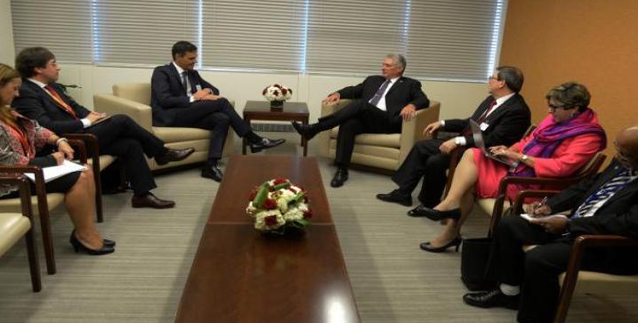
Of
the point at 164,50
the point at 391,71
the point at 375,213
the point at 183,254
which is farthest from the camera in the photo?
the point at 164,50

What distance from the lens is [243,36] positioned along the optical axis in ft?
20.0

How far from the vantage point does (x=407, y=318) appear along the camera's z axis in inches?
101

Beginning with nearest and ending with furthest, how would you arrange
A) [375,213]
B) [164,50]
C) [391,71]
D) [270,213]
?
[270,213]
[375,213]
[391,71]
[164,50]

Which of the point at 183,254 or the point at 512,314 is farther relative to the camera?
the point at 183,254

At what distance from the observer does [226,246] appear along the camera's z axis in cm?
237

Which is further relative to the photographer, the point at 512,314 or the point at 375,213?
the point at 375,213

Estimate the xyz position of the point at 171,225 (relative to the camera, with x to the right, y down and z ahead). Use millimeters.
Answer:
(-1009, 438, 3590)

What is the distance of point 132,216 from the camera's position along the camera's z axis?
372 centimetres

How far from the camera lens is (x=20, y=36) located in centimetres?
585

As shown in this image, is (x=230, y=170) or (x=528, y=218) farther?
(x=230, y=170)

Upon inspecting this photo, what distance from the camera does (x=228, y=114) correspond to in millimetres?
4911

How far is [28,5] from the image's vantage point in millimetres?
5772

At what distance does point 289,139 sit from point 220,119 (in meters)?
1.53

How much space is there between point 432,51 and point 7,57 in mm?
4733

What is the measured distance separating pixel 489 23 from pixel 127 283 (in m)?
5.23

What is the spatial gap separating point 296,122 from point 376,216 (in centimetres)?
170

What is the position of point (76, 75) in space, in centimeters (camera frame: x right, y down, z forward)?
(-277, -99, 601)

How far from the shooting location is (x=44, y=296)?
263 centimetres

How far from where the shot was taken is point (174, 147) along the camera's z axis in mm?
4590

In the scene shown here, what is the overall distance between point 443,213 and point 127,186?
2.57 metres

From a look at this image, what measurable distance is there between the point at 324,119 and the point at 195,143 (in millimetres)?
1214

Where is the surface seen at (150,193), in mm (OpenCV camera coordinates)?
(-1263, 241, 3945)
